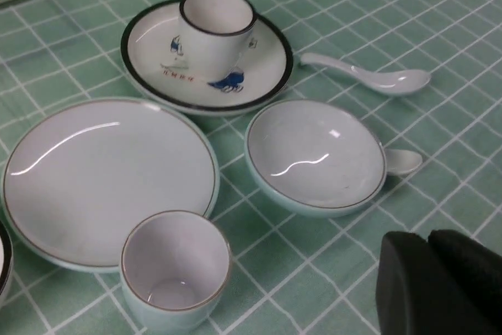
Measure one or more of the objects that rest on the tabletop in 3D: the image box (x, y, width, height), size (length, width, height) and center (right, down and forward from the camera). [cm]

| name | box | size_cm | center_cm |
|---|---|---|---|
| white plate | [245, 100, 142, 116] | [11.8, 11.7, 3.8] | [5.7, -0.5, 46.9] |

